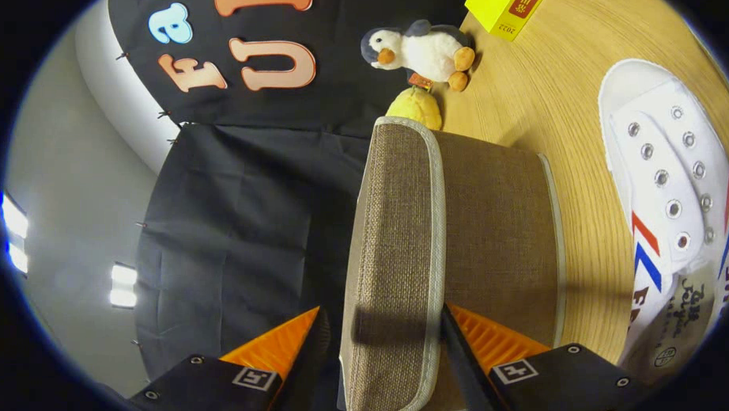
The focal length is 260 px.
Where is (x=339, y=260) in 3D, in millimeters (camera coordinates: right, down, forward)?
(-109, 272, 1088)

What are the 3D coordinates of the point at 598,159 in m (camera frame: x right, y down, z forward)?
(0.189, -0.043, 0.144)

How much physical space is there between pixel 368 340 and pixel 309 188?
42.82 inches

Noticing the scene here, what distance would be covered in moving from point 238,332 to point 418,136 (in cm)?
117.0

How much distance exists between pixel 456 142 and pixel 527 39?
224mm

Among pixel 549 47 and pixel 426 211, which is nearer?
pixel 426 211

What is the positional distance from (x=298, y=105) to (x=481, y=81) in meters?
0.85

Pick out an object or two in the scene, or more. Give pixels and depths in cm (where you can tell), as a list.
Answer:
- grey-and-white penguin plush [422,52]: 38.3 cm
- small yellow plush [417,108]: 49.8 cm
- white canvas shoe [671,176]
- brown woven-fabric storage box lid [393,264]: 14.1 cm
- light wooden table [560,105]: 18.5 cm

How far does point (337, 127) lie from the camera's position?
3.800 feet

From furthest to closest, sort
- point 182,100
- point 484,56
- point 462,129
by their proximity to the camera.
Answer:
1. point 182,100
2. point 462,129
3. point 484,56

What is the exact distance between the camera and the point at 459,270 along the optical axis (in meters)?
0.17

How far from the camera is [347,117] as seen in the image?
107.9 cm

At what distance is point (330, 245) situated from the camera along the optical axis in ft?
3.61

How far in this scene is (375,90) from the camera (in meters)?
0.89

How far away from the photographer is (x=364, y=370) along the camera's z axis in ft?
0.38

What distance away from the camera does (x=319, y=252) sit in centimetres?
108.1

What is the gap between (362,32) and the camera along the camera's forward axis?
0.60 metres

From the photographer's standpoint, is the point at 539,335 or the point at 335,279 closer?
the point at 539,335
